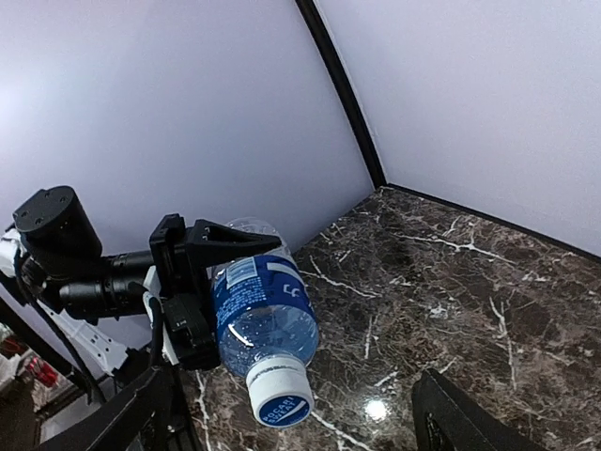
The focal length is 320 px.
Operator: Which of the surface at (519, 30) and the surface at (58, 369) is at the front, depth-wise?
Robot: The surface at (519, 30).
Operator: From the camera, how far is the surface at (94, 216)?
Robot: 60.0 cm.
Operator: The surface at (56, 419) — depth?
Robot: 61.9 cm.
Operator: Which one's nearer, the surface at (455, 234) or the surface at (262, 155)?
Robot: The surface at (455, 234).
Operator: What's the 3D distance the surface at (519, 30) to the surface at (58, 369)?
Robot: 118.0 cm.
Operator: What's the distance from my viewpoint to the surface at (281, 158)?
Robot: 76.9 cm.
